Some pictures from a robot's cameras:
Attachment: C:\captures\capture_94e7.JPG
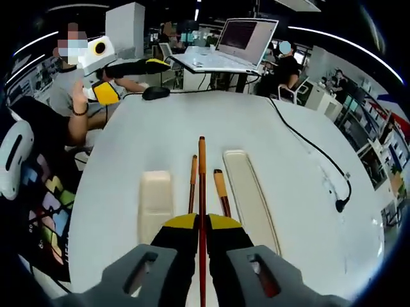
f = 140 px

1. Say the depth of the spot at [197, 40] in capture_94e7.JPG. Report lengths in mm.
~2837mm.
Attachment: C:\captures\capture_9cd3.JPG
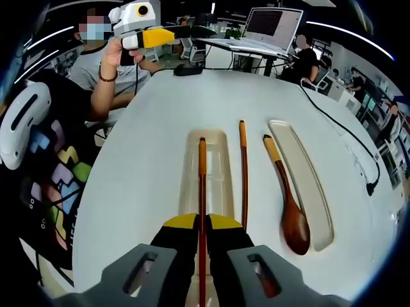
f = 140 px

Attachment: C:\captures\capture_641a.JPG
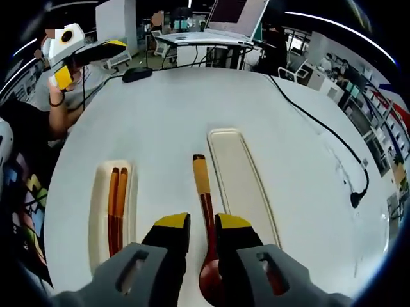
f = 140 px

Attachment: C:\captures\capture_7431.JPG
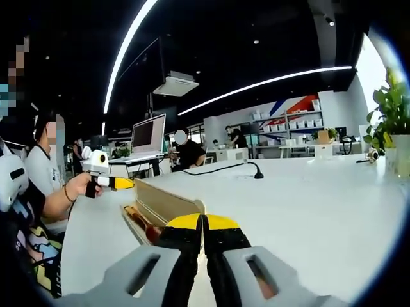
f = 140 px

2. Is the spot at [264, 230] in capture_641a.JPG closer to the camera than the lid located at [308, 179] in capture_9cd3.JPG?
Yes.
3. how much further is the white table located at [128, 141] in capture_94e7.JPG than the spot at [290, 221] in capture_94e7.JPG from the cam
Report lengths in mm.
~91mm.
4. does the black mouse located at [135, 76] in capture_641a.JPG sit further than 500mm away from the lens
No.
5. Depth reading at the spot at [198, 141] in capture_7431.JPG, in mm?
~6154mm.
